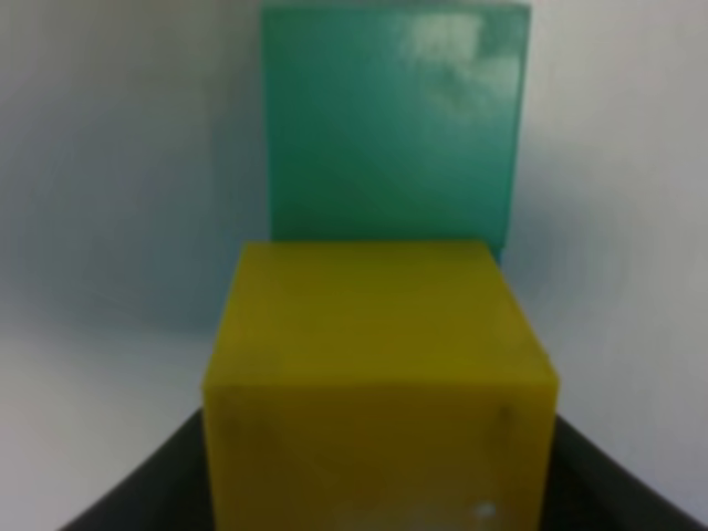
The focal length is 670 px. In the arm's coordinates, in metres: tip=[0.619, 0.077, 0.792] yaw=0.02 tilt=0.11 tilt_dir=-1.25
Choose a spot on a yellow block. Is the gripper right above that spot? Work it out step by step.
Yellow block: at (382, 382)
Spot straight below the gripper: (365, 289)
Error right in the image: about -0.001 m
Error up in the image: about 0.029 m, after correcting for the viewing angle (in raw pixels, the point is below the landing spot)
Image right, in the arm's axes = (cos(yaw), sin(yaw)) = (cos(0.02), sin(0.02)) = (1.000, 0.020)
Image up, in the arm's axes = (-sin(yaw), cos(yaw)) = (-0.020, 1.000)
Move = error right * image right + error up * image up = -0.001 * (1.000, 0.020) + 0.029 * (-0.020, 1.000) = (-0.002, 0.029) m
Goal = tip + move = (0.619, 0.077) + (-0.002, 0.029) = (0.617, 0.106) m
Length of the move = sqrt((-0.002)^2 + 0.029^2) = 0.029 m
Lined up (within 0.02 m)? 0.029 >= 0.02, so no
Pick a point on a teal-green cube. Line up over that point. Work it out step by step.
Teal-green cube: at (394, 102)
Spot straight below the gripper: (365, 289)
Error right in the image: about 0.003 m
Error up in the image: about 0.056 m
Image right, in the arm's axes = (cos(yaw), sin(yaw)) = (cos(0.02), sin(0.02)) = (1.000, 0.020)
Image up, in the arm's axes = (-sin(yaw), cos(yaw)) = (-0.020, 1.000)
Move = error right * image right + error up * image up = 0.003 * (1.000, 0.020) + 0.056 * (-0.020, 1.000) = (0.002, 0.056) m
Goal = tip + move = (0.619, 0.077) + (0.002, 0.056) = (0.621, 0.133) m
Length of the move = sqrt(0.002^2 + 0.056^2) = 0.056 m
Lined up before moving (within 0.02 m)? 0.056 >= 0.02, so no
